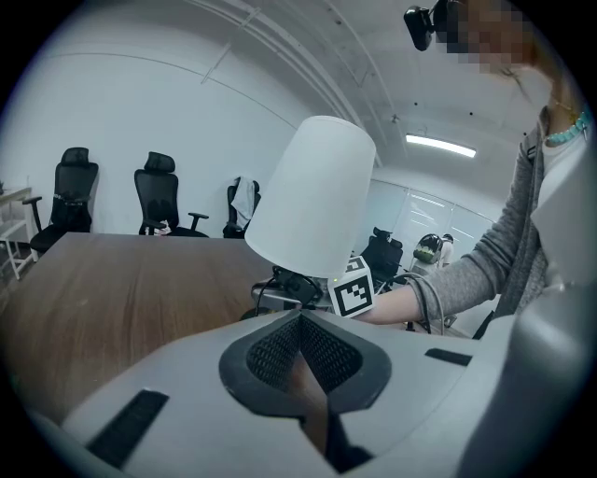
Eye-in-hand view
depth to the surface at (422, 219): 96 inches.
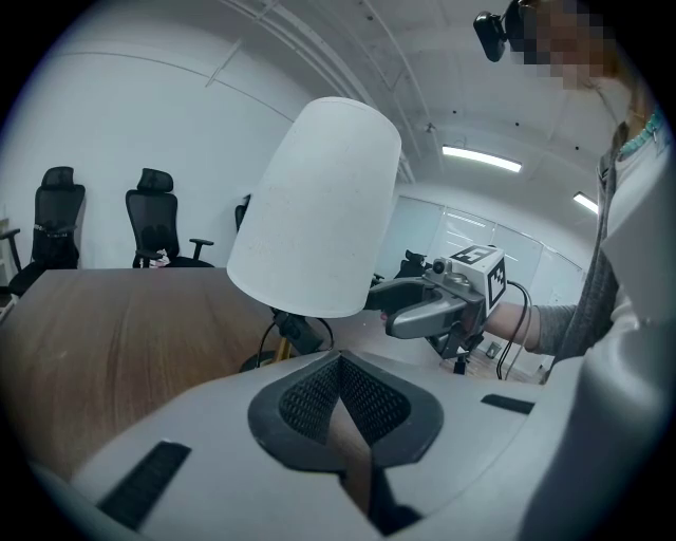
depth to the surface at (414, 333): 6 inches.
